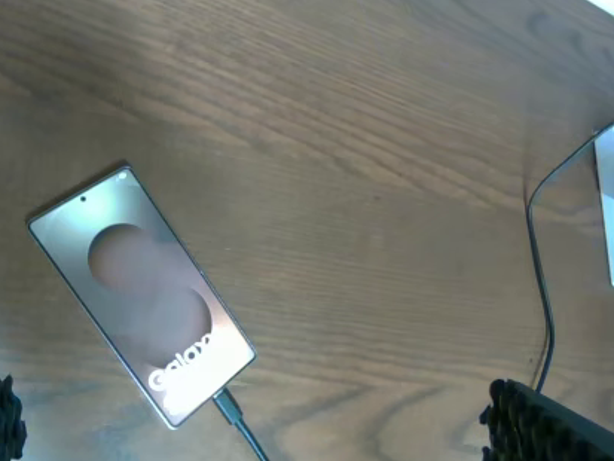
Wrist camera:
- farther from camera: the point at (455,329) than the point at (72,437)? True or false?
- true
- What distance is the point at (602,21) from the camera at?
- 74.0 centimeters
- Estimate the distance from the camera to the point at (73,332).
- 29.0 centimeters
- how far is the point at (307,385) from the point at (72,437) in real life
- 17.1 centimeters
- Estimate the distance from the camera to the point at (307,385).
- 37.3 centimeters
- What distance is the point at (562,5) from the camera at?
- 68.8 centimeters
- Depth estimate for the point at (220,228), please.
- 35.8 centimeters
